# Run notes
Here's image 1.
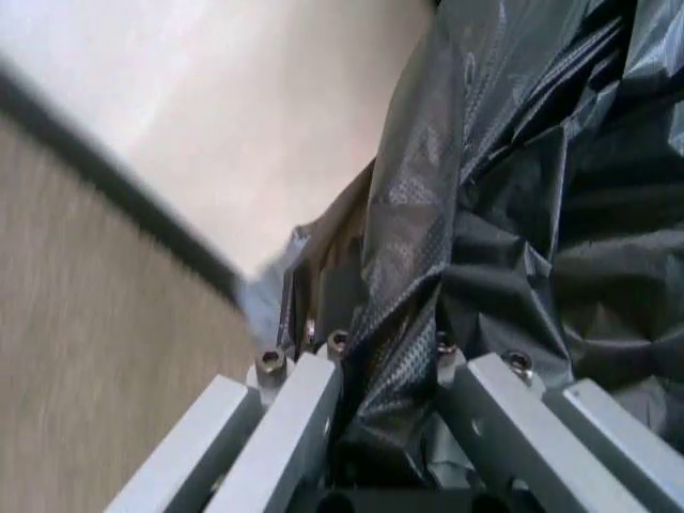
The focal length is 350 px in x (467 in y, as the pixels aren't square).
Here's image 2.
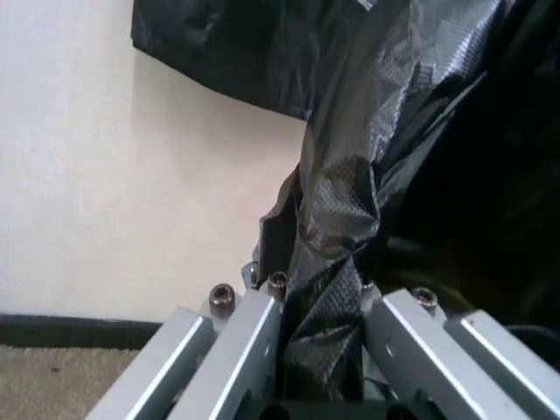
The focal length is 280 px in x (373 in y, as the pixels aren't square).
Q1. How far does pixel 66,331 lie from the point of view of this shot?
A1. roughly 460 millimetres

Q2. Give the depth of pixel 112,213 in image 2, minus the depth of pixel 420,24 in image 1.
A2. 101 millimetres

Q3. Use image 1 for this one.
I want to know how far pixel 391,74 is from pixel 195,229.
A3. roughly 301 millimetres

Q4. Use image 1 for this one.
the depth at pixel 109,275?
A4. roughly 412 millimetres

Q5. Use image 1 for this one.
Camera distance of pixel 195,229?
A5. roughly 466 millimetres

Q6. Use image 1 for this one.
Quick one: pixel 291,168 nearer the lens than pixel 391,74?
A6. no

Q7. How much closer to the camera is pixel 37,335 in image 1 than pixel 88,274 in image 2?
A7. 88 millimetres

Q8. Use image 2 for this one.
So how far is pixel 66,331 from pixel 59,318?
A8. roughly 22 millimetres

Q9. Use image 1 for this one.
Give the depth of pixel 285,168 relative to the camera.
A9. roughly 393 millimetres

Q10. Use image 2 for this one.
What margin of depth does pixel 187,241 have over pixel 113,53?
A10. roughly 140 millimetres

